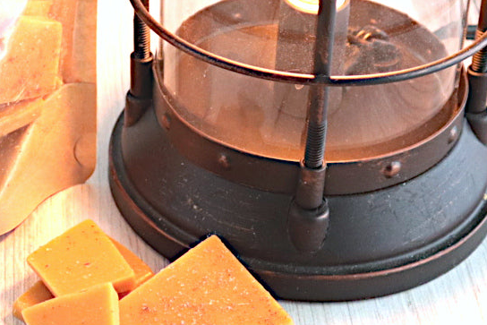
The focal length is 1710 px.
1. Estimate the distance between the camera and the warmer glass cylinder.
534 millimeters or so.
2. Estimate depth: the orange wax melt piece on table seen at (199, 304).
Approximately 501 millimeters.
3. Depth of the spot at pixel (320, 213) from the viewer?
Maybe 500 millimeters.
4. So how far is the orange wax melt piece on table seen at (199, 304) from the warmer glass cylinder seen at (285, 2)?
Straight line: 97 millimeters.
